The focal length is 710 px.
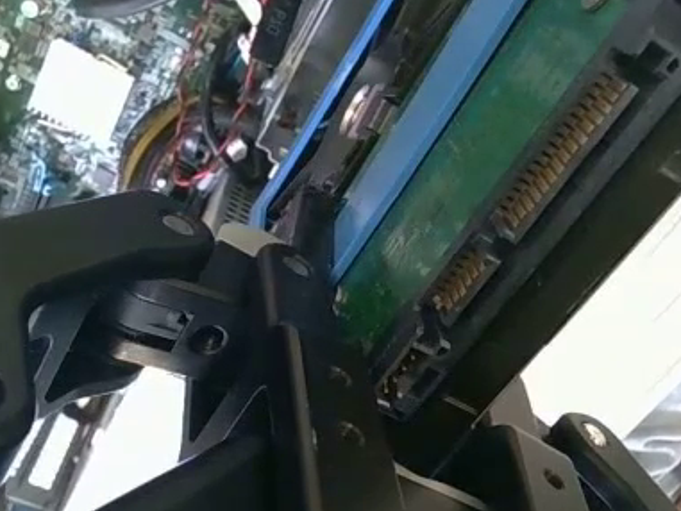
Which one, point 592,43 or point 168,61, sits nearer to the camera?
point 592,43

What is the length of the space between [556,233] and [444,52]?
5.1cm

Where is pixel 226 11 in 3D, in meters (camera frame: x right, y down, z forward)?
(-0.058, -0.124, 0.363)

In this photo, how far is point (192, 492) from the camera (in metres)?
0.073

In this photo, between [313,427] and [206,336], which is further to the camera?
[206,336]

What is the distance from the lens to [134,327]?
0.344 feet

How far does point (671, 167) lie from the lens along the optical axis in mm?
89

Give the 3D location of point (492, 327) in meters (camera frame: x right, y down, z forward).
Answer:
(0.022, 0.011, 0.104)

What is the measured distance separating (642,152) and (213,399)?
0.235 ft

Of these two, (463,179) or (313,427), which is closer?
(313,427)

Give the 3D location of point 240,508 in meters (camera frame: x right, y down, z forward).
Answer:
(-0.011, 0.027, 0.074)

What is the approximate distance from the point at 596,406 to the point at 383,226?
45.0cm

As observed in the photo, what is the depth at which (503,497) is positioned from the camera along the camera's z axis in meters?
0.095

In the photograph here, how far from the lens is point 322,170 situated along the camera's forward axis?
16.8 cm

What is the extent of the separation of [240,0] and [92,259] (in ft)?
0.824

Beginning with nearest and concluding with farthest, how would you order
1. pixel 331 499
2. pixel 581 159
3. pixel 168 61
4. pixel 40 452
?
pixel 331 499
pixel 581 159
pixel 168 61
pixel 40 452

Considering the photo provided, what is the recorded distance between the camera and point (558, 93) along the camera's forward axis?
9.7 cm

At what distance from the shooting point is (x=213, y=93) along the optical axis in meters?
0.335

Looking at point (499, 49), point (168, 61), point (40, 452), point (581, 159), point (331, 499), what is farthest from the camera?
point (40, 452)

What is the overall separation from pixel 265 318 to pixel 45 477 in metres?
0.358

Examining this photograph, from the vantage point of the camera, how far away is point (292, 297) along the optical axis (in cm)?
10.5

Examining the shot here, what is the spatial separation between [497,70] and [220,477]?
76 millimetres

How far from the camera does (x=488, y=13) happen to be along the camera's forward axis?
0.392ft
